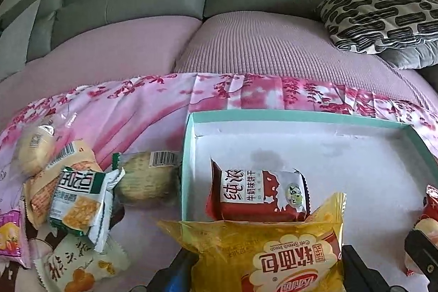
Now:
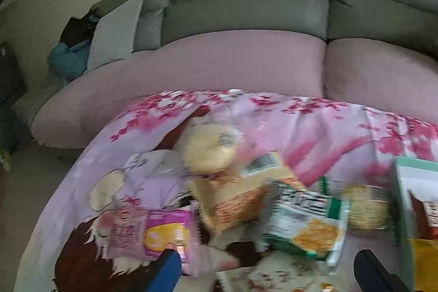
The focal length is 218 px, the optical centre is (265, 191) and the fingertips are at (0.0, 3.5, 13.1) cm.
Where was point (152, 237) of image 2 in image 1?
out of view
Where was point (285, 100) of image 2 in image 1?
[117, 85]
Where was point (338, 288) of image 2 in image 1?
[118, 267]
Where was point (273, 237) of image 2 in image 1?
[53, 220]
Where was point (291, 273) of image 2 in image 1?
[74, 254]
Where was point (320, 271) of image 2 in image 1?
[97, 250]
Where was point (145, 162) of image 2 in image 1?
[5, 174]
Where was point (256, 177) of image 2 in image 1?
[55, 167]
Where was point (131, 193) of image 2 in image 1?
out of view
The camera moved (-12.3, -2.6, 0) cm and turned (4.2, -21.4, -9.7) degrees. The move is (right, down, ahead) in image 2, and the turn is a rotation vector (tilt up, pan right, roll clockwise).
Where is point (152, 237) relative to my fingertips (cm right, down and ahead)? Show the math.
Match in image 1: out of view, so can't triangulate
Depth by eye ≈ 16.6 cm
Right of the camera ≈ -9.7 cm
Down from the camera ≈ 4.0 cm
Offset = (right, down, depth) - fingertips = (-9.7, 4.0, 16.6) - (0.0, 3.5, 13.1) = (-9.7, 0.5, 3.5) cm
Between the fingers? no
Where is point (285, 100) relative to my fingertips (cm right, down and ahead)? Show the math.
Match in image 1: (117, 85)
Lens distortion: too large to triangulate
Depth by eye ≈ 32.0 cm
Right of the camera ≈ 3.1 cm
Down from the camera ≈ -14.2 cm
Offset = (right, down, depth) - fingertips = (3.1, -14.2, 32.0) - (0.0, 3.5, 13.1) = (3.1, -17.7, 18.9) cm
Between the fingers? no
